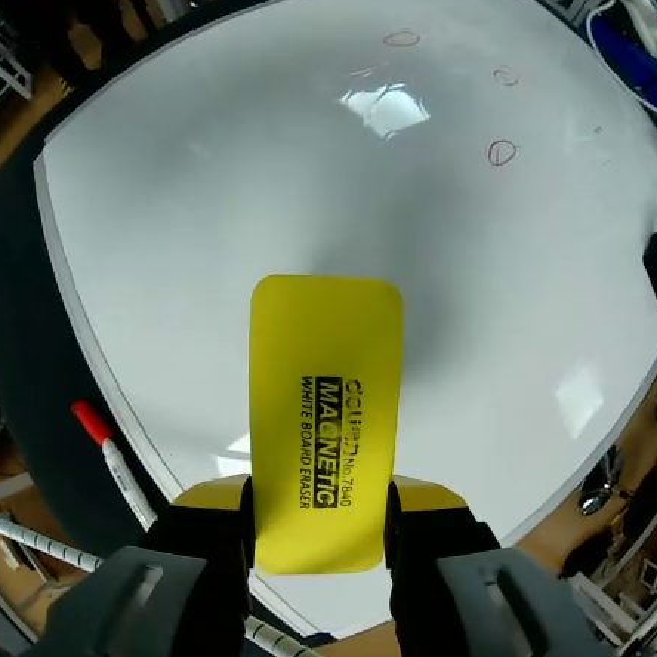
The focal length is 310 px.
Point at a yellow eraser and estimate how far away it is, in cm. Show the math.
Position in the image: (327, 333)
Endpoints: (250, 424), (395, 424)
Size in the image = 395 - 250 = 145 px
Physical size ≈ 4.3 cm
Distance from the camera = focal length × physical size / size in the image = 310 × 4.3 / 145 = 9.2 cm
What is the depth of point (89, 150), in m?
0.187
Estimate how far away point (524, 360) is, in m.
0.185
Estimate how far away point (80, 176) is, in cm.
18.6
